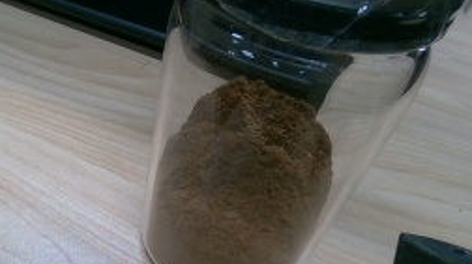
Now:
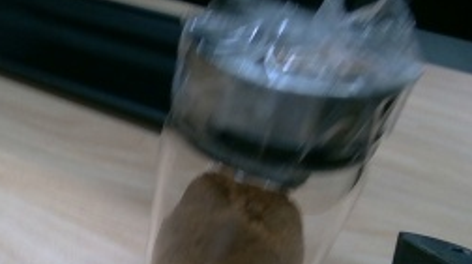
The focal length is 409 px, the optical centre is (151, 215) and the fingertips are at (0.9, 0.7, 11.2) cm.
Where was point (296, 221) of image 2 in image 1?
[324, 146]
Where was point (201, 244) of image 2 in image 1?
[212, 166]
